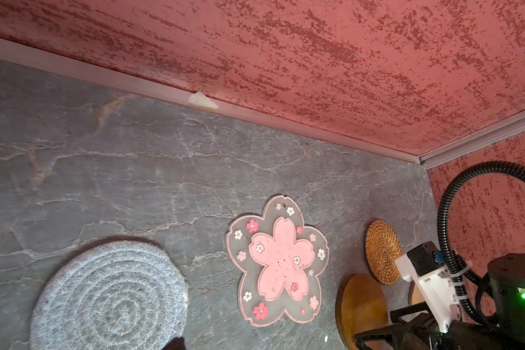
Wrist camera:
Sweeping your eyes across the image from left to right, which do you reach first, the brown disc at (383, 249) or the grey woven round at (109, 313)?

The grey woven round

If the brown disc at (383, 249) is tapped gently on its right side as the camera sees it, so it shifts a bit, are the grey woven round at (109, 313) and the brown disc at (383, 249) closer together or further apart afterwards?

Closer together

